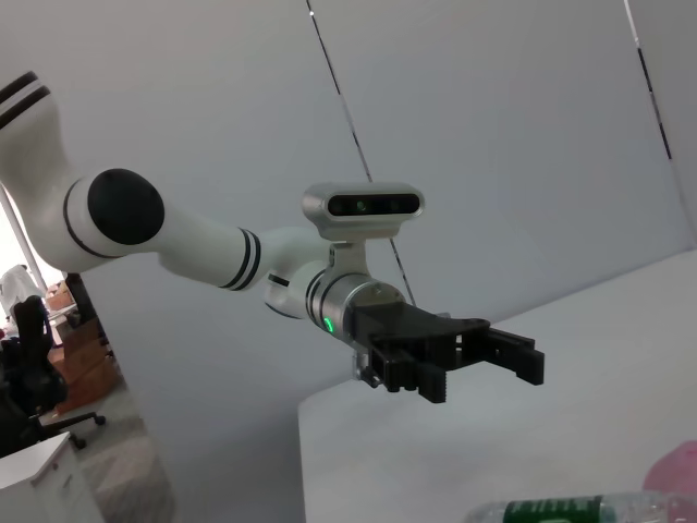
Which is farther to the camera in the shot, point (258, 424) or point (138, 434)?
point (138, 434)

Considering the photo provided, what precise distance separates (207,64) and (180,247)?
40.5 cm

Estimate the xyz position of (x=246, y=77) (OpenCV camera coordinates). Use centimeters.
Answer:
(-14.0, -23.8, 85.1)

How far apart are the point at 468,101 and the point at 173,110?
0.39 metres

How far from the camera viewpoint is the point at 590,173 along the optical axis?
36.16 inches

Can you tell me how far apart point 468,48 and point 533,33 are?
0.09 m

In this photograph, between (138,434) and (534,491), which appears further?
(138,434)

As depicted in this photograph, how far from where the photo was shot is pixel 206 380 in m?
0.91

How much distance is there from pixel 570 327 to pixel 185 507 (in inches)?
22.86

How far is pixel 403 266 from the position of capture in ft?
3.02

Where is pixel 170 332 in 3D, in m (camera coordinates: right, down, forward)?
(-0.251, 0.094, 0.894)

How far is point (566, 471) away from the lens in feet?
1.68

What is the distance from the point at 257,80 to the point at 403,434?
0.48 m

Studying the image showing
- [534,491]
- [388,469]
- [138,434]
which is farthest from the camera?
[138,434]

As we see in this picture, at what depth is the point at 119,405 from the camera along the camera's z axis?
3.96 m

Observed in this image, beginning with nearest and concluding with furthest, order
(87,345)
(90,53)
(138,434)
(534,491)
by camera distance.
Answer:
(534,491)
(90,53)
(138,434)
(87,345)

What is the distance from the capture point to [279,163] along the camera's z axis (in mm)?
877

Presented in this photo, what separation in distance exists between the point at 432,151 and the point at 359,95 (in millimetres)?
124

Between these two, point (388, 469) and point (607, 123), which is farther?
point (607, 123)

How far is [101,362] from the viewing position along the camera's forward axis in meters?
4.48

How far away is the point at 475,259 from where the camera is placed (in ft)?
3.05

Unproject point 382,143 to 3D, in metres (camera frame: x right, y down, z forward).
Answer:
(0.036, -0.161, 0.886)

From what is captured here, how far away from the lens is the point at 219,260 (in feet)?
1.79
